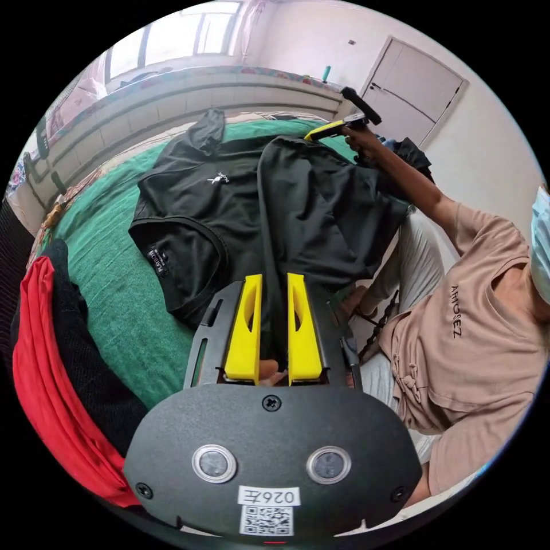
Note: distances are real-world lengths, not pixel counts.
[request] So how far is the point at (180, 263) from the point at (206, 250)?
[reply] That's roughly 5.6 centimeters.
[request] which of the point at (301, 368) and the point at (348, 201) does the camera see from farther away
[reply] It would be the point at (348, 201).
[request] From the camera, how far is the point at (180, 370)?
[reply] Close to 20.3 centimeters.
[request] Which sits further from the lens, the point at (371, 242) or the point at (152, 214)?
[reply] The point at (371, 242) is more distant.
[request] From where this photo was taken, how far away is the point at (206, 250)?
[reply] Approximately 27.4 centimeters.
[request] Can you estimate how far the point at (371, 242) is from the point at (180, 370)?
[reply] ~49.8 centimeters
[request] Please compute the straight-line distance between the point at (152, 214) and the point at (348, 201).
[reply] My estimate is 52.1 centimeters.
